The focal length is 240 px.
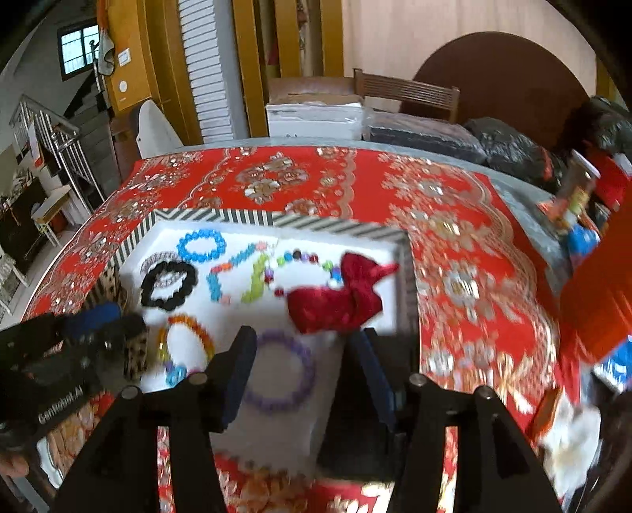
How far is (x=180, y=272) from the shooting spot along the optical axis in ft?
0.800

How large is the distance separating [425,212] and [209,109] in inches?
43.37

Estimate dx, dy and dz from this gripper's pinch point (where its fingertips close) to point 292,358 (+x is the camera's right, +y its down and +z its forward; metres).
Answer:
(-0.011, 0.036, 0.060)

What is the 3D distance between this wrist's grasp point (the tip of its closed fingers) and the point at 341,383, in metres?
0.066

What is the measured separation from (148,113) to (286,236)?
1077 mm

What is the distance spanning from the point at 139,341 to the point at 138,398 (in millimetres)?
148

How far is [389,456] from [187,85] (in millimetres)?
1347

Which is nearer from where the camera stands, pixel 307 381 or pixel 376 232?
pixel 307 381

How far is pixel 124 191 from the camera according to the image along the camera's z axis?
0.441 m

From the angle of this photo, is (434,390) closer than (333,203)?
Yes

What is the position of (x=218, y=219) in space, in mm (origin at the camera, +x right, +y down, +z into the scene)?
(-105, -62, 277)

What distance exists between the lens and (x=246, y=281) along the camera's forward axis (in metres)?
0.242

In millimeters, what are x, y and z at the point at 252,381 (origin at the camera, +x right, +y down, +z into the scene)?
(-42, 90, 177)

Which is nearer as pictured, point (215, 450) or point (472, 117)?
point (215, 450)

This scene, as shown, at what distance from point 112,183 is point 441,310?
273.8 cm

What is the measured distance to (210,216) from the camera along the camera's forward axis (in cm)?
27.7

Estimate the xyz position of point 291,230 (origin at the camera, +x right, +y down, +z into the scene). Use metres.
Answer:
(-0.015, -0.044, 0.267)

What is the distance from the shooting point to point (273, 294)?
0.757 ft

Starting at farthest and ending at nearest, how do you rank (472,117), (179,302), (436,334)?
(472,117)
(179,302)
(436,334)

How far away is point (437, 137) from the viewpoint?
471 millimetres

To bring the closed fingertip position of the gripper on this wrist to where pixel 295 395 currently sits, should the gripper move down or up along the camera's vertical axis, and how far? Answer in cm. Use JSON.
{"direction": "down", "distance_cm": 6.0}

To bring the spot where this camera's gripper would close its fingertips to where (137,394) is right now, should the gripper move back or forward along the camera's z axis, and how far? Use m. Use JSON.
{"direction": "back", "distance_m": 0.068}

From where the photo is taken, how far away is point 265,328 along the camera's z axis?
0.682ft

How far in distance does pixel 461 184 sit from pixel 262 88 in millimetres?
899

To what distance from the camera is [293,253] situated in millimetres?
257

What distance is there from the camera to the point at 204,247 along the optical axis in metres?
0.279

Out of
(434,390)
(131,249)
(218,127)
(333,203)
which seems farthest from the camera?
(218,127)
